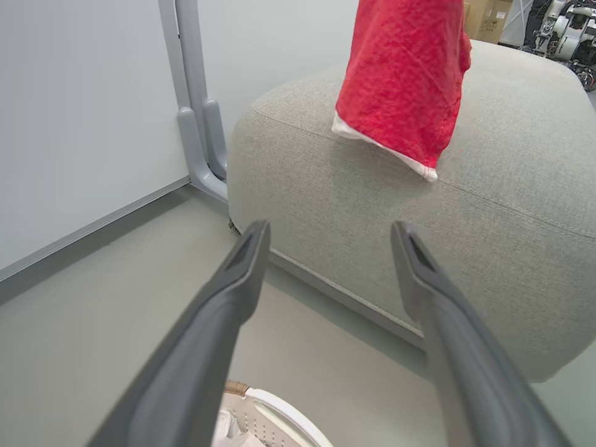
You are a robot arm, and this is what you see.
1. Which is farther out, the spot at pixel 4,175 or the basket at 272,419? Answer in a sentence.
Looking at the spot at pixel 4,175 and the basket at 272,419, the one further back is the spot at pixel 4,175.
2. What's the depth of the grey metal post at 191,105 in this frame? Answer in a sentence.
Judging by eye, the grey metal post at 191,105 is 66.0 centimeters from the camera.
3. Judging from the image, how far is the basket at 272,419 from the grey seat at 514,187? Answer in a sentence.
Measured point to point, the basket at 272,419 and the grey seat at 514,187 are 34.9 centimeters apart.
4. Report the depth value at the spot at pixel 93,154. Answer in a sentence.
Along the camera's viewing axis, the spot at pixel 93,154 is 53.8 centimeters out.
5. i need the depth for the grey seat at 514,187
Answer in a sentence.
The z-distance from the camera to the grey seat at 514,187 is 29.8 centimeters.
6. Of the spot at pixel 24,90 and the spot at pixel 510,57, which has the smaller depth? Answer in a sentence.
In this photo, of the spot at pixel 24,90 and the spot at pixel 510,57, the one closer to the camera is the spot at pixel 24,90.
